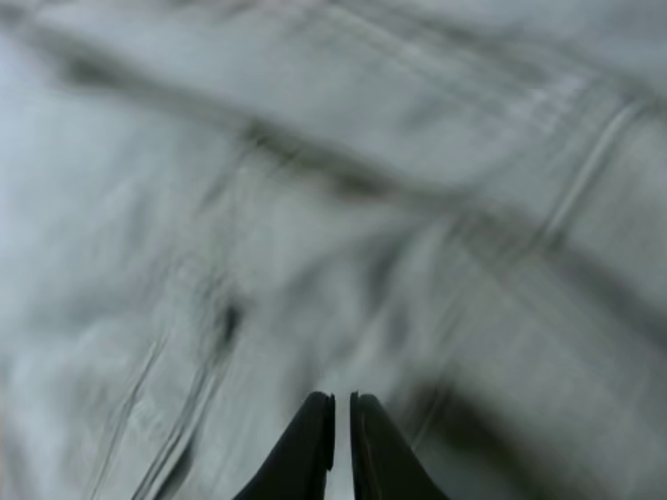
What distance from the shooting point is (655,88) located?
0.09 m

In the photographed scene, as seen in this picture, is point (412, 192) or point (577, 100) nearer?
point (577, 100)

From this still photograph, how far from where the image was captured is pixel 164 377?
176mm

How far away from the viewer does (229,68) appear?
139mm

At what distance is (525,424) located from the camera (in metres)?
0.11

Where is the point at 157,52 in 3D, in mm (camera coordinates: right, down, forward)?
(-60, -68, 155)

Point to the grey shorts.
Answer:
[318,209]

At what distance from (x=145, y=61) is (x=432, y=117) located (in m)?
0.11

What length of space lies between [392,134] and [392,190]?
1.4cm

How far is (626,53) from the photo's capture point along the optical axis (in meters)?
0.09

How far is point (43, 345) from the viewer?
22.5 centimetres

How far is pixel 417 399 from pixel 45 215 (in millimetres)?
187

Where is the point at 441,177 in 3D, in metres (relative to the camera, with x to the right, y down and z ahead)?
(0.026, -0.018, 0.110)

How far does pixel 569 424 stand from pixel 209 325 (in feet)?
0.38

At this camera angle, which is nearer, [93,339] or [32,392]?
[93,339]

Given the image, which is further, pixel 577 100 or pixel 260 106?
pixel 260 106

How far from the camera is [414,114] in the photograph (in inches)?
4.34

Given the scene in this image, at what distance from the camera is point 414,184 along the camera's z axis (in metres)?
0.11
